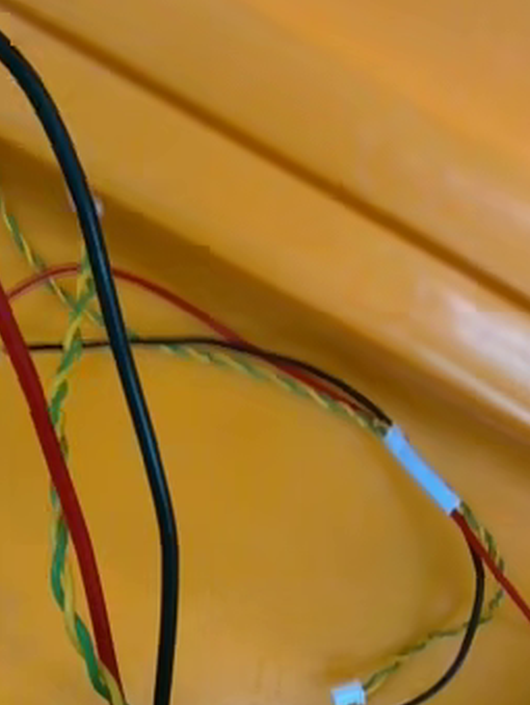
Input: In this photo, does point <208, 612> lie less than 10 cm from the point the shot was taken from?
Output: Nope.
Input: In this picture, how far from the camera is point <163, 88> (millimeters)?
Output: 118 mm.
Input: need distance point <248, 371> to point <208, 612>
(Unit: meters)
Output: 0.064 m.
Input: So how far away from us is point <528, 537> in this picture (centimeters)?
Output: 21.0 cm.
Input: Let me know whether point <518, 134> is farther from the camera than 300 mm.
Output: Nope.
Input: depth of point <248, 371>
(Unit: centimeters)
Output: 19.3 cm.
